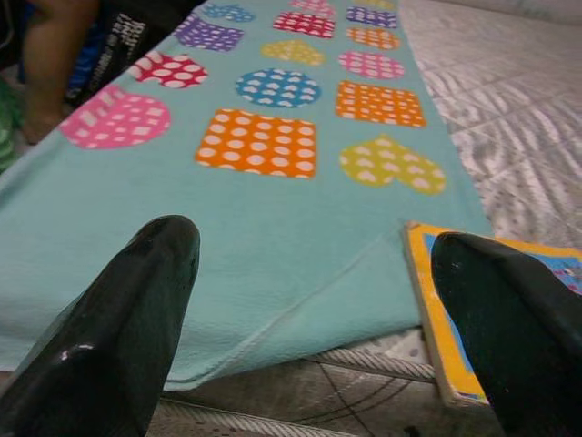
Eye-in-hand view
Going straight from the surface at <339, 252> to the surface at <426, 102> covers 0.401 m.
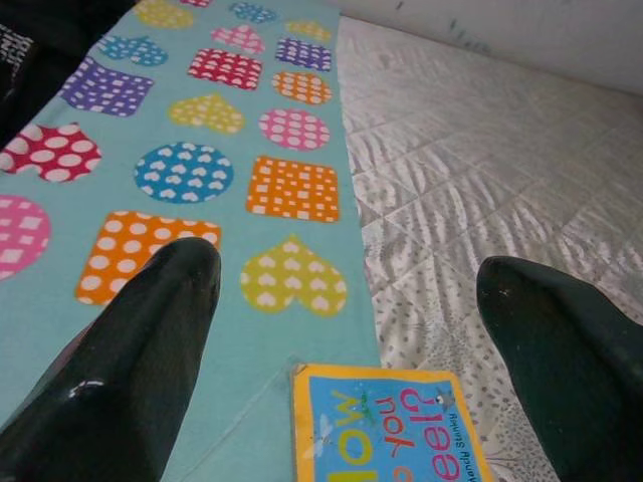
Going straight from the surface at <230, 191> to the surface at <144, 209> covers 0.118 m.
